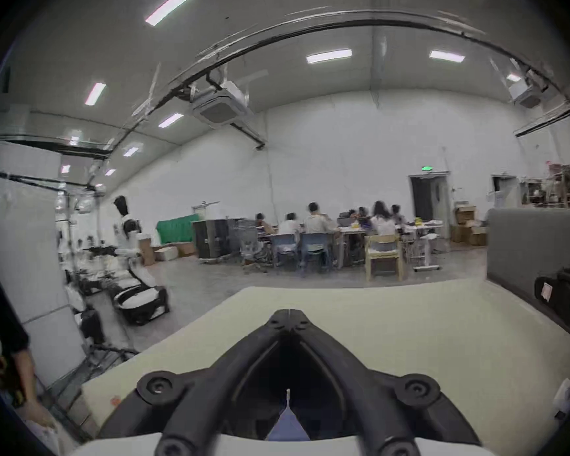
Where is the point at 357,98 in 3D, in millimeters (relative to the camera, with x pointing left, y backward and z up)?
(-2496, -5260, 4560)

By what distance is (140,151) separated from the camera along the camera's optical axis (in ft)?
23.093

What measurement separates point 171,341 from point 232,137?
772.3 centimetres

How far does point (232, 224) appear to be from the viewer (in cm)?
612.0

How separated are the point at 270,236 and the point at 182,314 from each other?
2.310m

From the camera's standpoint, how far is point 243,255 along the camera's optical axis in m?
3.879

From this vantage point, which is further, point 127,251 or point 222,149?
point 222,149

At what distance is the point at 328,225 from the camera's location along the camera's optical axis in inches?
126.12

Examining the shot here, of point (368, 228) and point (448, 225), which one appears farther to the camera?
point (448, 225)

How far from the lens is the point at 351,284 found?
2649 millimetres

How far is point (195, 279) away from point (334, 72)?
689.5 centimetres

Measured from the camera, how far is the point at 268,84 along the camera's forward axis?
4.874 metres

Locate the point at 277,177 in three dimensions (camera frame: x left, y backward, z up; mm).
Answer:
(282, -6437, 1773)

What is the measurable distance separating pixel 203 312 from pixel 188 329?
1418mm

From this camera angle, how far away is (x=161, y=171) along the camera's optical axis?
8.461 meters

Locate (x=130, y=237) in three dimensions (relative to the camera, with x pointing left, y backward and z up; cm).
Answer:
(179.9, -169.6, -10.6)

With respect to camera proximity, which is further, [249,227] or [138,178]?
[138,178]

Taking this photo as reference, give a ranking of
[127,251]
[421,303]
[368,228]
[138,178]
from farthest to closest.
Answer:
1. [138,178]
2. [368,228]
3. [127,251]
4. [421,303]

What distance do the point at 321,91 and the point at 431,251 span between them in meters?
6.117

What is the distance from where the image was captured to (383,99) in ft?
16.224

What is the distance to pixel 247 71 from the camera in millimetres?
4141

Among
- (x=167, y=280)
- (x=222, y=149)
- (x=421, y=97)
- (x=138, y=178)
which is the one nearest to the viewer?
(x=167, y=280)

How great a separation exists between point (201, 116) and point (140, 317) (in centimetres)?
357.0
